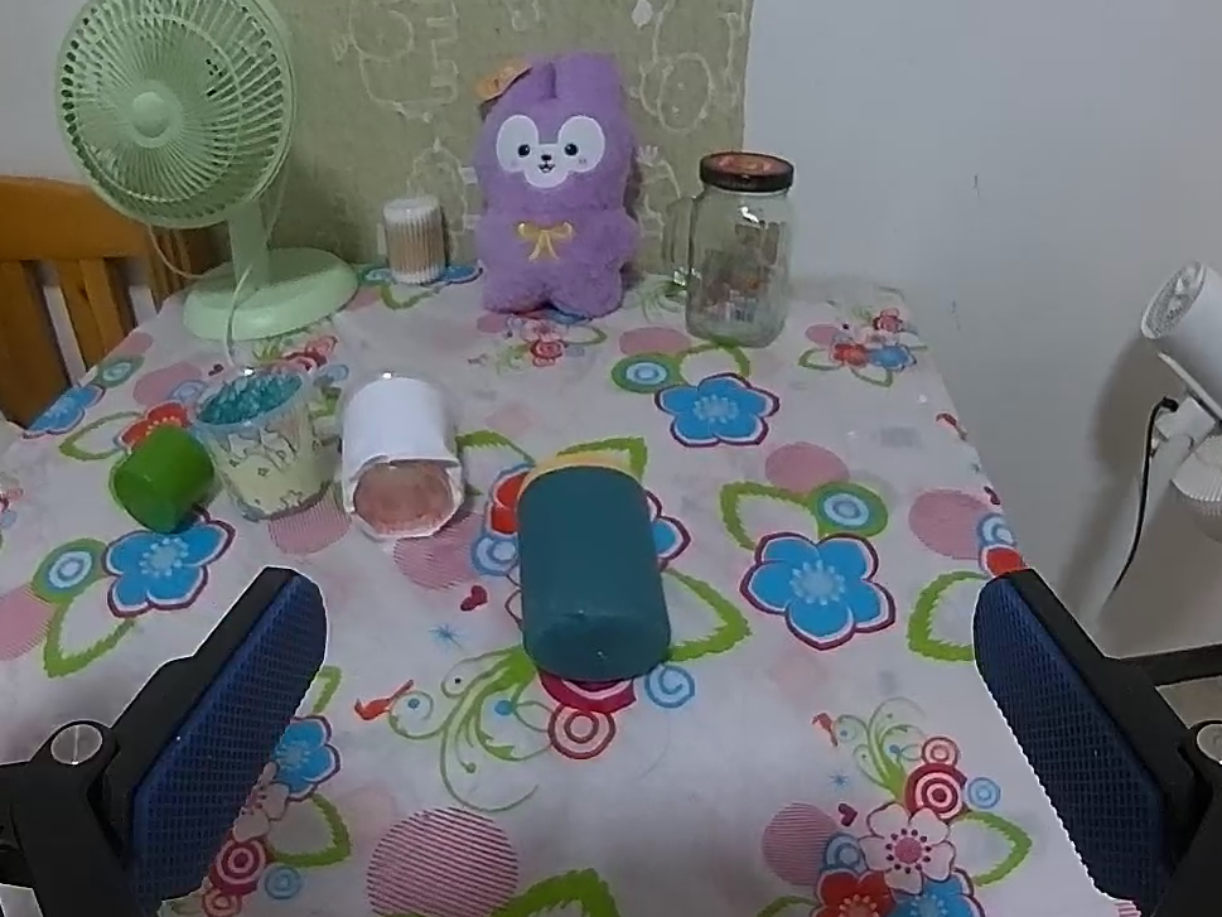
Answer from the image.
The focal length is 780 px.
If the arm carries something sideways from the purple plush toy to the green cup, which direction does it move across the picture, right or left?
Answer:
left
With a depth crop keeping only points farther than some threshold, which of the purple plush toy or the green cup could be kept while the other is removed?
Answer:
the purple plush toy
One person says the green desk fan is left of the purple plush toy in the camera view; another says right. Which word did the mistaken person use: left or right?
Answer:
right
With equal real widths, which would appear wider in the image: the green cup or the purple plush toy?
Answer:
the green cup
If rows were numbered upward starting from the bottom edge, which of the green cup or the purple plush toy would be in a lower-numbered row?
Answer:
the green cup
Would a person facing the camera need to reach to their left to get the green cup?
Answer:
no
